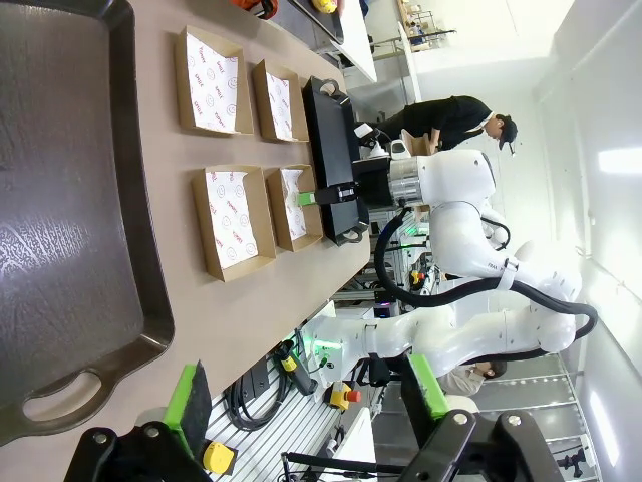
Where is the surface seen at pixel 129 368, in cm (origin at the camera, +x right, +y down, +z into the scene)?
(-17.5, 11.3, 30.1)

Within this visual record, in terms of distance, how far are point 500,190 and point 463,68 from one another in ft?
4.843

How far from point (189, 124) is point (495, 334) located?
2.617 ft

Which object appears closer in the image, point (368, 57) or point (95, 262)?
point (95, 262)

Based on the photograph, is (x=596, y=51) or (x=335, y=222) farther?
(x=596, y=51)

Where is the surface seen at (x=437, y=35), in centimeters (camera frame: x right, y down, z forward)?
(143.9, -248.3, 359.2)

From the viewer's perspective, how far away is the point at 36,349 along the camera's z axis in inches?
9.12

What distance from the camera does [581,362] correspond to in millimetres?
3366

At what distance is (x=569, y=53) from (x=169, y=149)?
151.48 inches

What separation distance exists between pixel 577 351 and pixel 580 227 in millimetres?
1573

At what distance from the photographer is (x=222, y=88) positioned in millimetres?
495

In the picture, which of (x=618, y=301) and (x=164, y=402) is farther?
(x=618, y=301)

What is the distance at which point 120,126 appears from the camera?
0.322 meters

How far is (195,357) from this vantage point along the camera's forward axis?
1.358 feet

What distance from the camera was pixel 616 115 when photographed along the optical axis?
2.052m

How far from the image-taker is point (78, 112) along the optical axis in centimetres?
28.2

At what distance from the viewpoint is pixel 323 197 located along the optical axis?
0.648 meters

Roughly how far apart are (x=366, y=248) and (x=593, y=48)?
2.931 m

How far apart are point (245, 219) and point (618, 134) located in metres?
3.114

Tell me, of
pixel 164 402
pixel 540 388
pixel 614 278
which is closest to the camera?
pixel 164 402

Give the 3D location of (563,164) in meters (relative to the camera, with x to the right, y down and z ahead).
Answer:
(2.781, -0.940, 3.343)

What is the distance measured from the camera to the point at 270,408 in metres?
0.799

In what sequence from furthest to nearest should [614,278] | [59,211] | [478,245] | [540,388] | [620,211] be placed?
[540,388]
[614,278]
[620,211]
[478,245]
[59,211]
